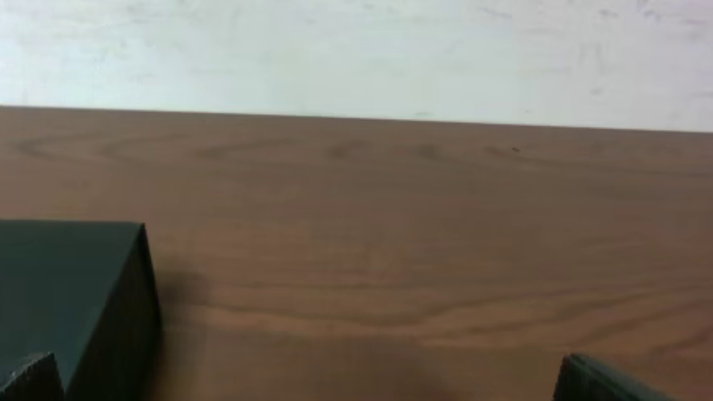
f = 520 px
Between the point at column 120, row 242 and the point at column 495, row 293, which is at greater depth?
point at column 495, row 293
Order the point at column 280, row 15 and the point at column 62, row 272 by distance to the camera: which is closest?
point at column 62, row 272
Is the point at column 218, row 24 set back farther from the camera than the point at column 674, row 327? (yes/no)
yes
Estimate depth: the point at column 118, row 268. I need it in centimetres. Number only.
24.5
Roughly how far is the point at column 120, row 242 from the point at column 280, row 15 in the actual scene in centimetres? Number only.
35.7
What's the length of the vector from the point at column 674, row 327 to the point at column 495, row 293 in centimetres? Number only.
11.4
